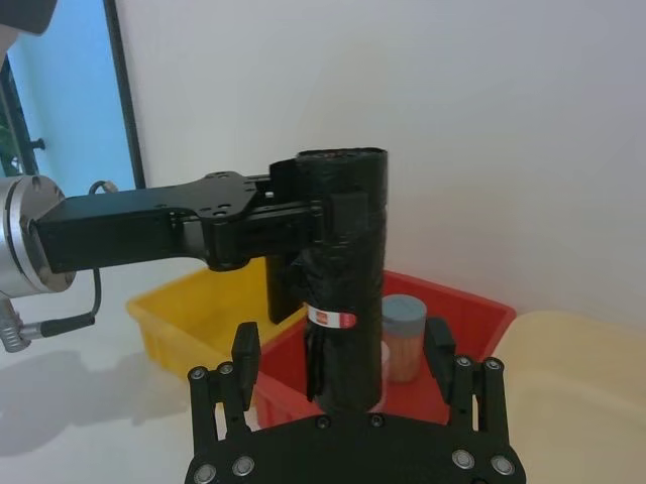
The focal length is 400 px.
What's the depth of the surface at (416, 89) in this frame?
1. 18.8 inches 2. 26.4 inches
1

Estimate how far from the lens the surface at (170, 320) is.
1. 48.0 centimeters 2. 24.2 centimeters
1

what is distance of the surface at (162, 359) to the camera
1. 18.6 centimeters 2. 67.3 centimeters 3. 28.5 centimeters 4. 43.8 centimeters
4

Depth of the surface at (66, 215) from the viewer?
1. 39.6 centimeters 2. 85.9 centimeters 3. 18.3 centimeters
3

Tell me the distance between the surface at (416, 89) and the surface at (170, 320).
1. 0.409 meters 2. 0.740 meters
1

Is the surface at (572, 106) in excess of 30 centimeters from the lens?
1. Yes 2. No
1

